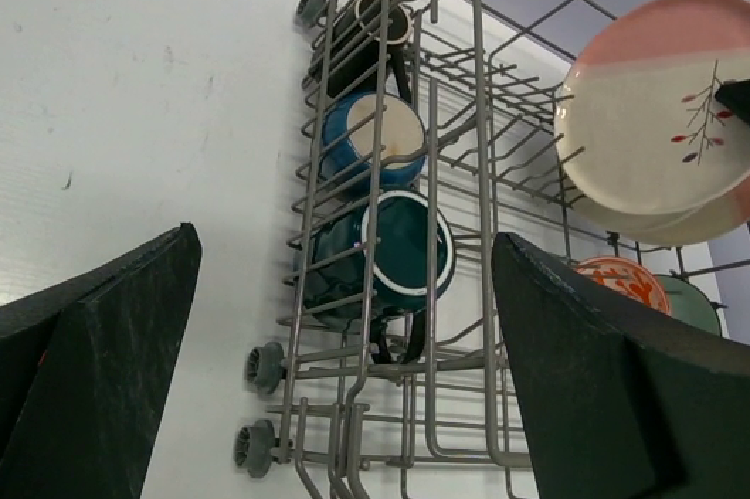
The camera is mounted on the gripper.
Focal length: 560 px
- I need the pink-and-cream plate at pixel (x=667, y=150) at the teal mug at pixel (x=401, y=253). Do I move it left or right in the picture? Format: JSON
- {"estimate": "left"}
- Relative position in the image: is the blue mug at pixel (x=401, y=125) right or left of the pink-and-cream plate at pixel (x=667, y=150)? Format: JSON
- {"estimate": "left"}
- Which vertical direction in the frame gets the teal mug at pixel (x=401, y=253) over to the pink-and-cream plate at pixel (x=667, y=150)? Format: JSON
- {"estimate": "up"}
